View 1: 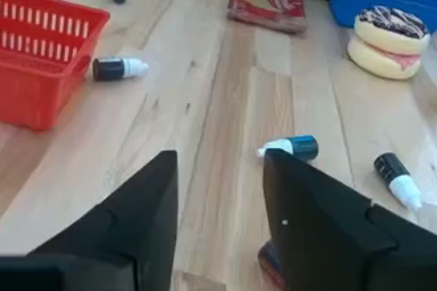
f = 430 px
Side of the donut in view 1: right.
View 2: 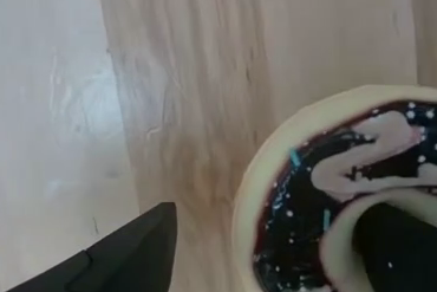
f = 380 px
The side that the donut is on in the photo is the right.
